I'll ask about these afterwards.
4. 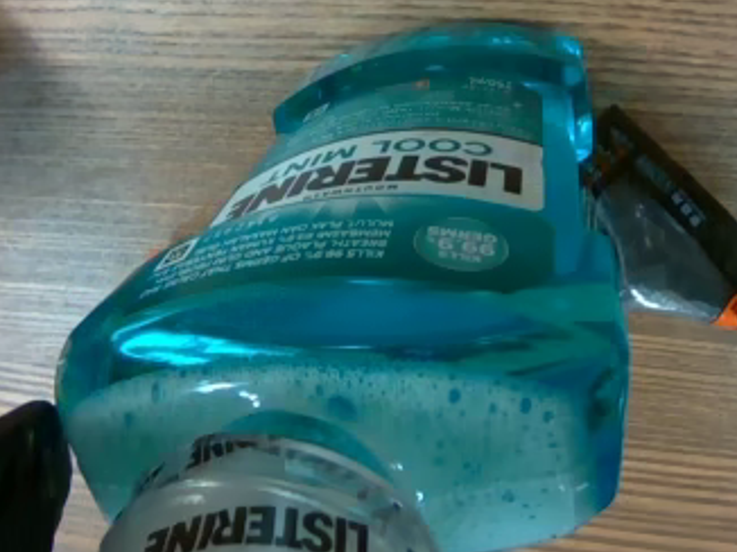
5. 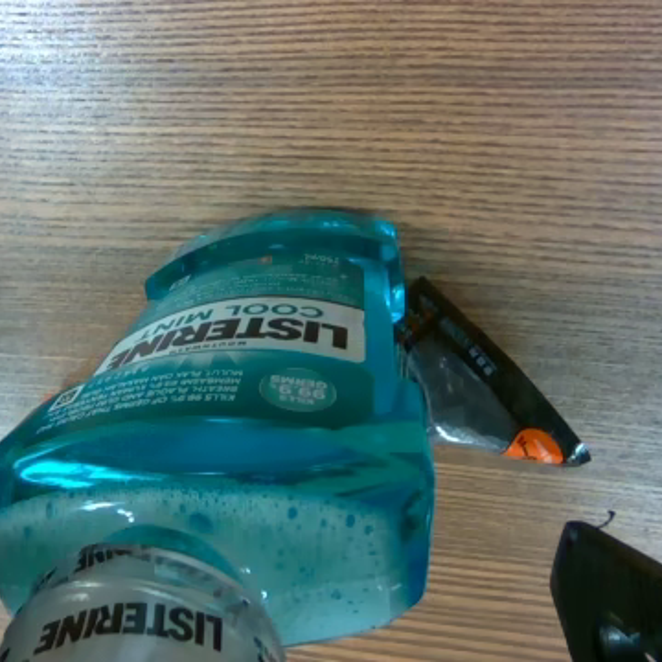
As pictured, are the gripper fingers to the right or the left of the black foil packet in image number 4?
Left
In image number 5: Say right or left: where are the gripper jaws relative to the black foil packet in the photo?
Left
